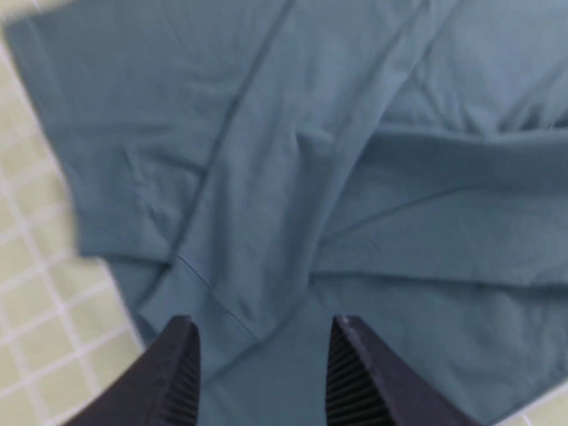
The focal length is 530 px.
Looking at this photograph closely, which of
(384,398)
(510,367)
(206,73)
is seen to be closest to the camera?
(384,398)

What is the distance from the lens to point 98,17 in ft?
1.69

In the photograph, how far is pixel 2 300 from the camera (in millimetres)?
454

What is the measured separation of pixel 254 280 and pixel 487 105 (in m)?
0.25

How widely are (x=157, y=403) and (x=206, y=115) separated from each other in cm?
43.0

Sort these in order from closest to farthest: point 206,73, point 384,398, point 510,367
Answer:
point 384,398 < point 510,367 < point 206,73

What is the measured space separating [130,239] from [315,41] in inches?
9.67

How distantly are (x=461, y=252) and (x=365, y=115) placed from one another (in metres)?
0.14

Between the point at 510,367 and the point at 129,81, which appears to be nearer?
the point at 510,367

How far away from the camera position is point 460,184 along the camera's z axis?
45.8 centimetres

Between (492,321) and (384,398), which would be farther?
(492,321)

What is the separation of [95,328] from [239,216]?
0.15 m

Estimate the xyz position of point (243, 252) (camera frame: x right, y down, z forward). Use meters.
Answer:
(-0.035, 0.034, 0.453)

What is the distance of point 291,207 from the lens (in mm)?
454

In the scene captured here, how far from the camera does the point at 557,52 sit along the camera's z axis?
496mm

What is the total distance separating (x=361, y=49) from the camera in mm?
470

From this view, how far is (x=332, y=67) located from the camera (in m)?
0.48

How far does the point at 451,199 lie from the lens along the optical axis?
0.46m

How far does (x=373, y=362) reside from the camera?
0.09 m

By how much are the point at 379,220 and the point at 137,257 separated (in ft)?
0.69

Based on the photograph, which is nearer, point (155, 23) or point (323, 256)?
point (323, 256)

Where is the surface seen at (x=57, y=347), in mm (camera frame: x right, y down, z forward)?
(-191, 114, 442)

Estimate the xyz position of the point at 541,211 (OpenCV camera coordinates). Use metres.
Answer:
(0.210, -0.001, 0.453)
